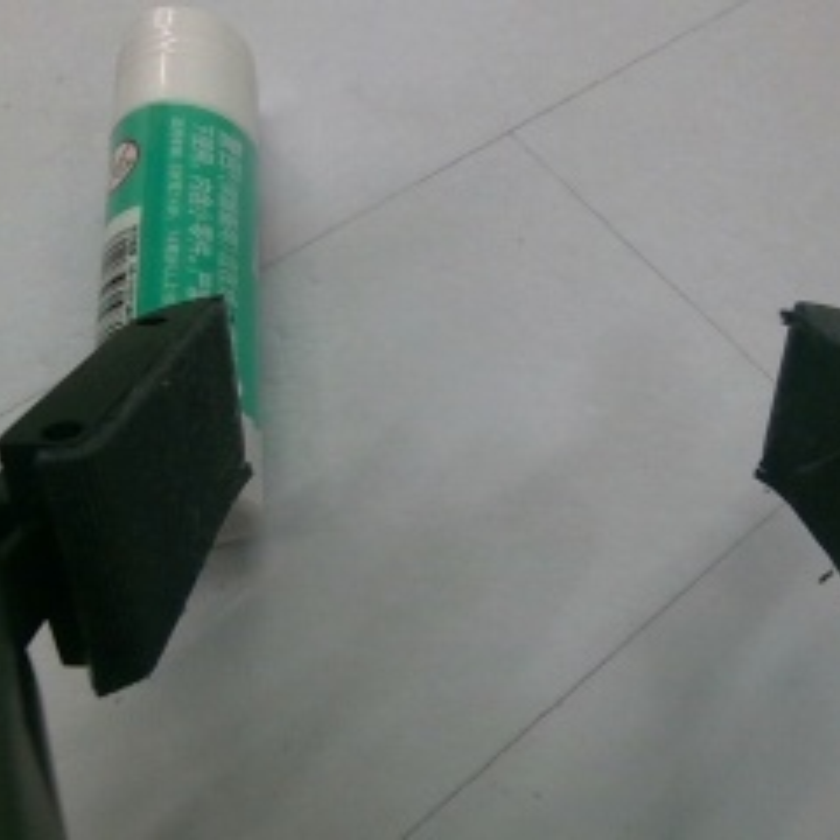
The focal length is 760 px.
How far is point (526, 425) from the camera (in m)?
0.134
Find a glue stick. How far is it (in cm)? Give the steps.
Position in the image: (183, 155)
Opposite edges: (102, 276), (252, 273)
Size in pixels = sqrt((252 - 102)^2 + (276 - 273)^2) = 150 px
True size: about 2.3 cm
Depth = focal length * true size / size in pixels = 760 * 2.3 / 150 = 11.7 cm
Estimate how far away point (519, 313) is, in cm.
14.4
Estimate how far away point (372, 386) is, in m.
0.136
